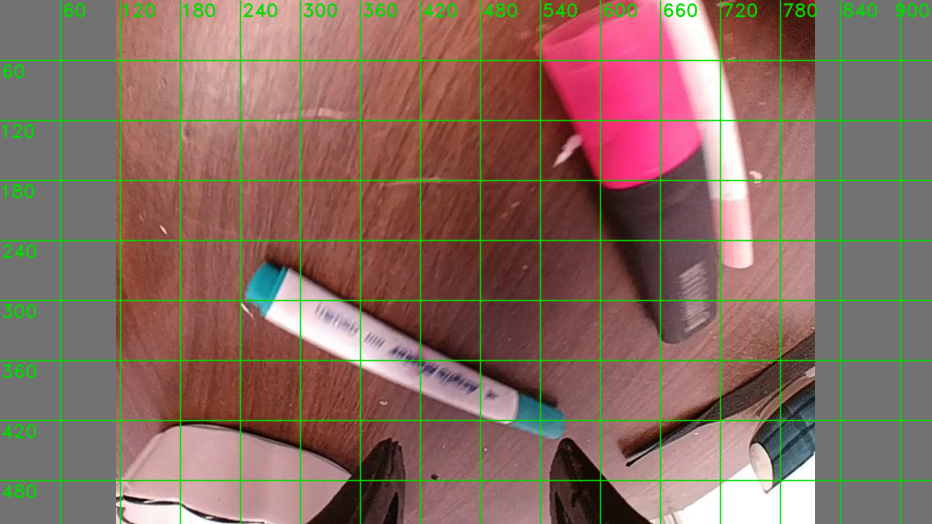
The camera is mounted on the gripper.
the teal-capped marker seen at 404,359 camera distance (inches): 3.8
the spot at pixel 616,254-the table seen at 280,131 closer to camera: table seen at 280,131
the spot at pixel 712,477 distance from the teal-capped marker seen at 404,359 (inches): 18.2
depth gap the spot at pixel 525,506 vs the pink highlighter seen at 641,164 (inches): 6.0
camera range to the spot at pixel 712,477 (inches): 13.1
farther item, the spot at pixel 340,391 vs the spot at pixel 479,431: spot at pixel 479,431
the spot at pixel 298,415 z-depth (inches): 4.7
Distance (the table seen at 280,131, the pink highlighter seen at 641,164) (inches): 2.9
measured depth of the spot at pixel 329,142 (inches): 2.8
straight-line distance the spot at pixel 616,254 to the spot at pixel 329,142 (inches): 3.1
